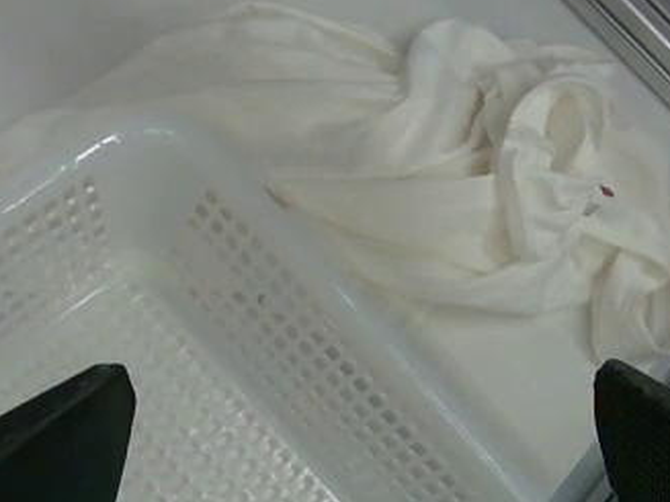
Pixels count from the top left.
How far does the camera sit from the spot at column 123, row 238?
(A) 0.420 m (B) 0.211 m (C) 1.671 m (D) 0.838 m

(A)

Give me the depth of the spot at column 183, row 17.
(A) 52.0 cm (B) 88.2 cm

(A)

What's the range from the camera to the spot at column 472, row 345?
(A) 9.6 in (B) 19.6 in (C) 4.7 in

(B)

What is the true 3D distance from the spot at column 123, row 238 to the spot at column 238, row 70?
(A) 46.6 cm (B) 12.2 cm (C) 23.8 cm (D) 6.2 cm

(B)

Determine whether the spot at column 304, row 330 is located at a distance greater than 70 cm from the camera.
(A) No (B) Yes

(A)

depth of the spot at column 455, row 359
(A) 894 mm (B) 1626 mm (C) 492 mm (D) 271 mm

(C)

